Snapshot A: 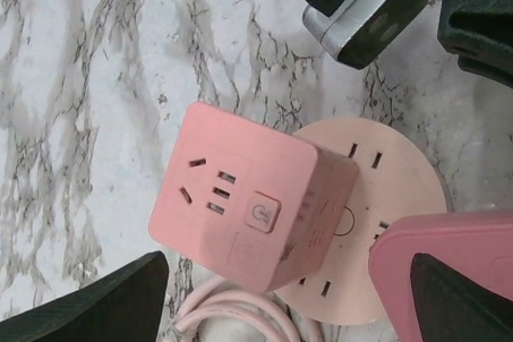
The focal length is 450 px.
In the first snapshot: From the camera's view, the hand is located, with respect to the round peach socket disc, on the left.
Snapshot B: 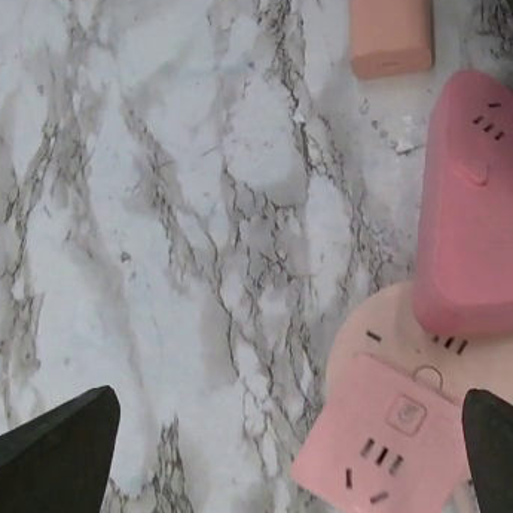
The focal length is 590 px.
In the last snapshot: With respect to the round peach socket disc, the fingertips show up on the left side of the frame.
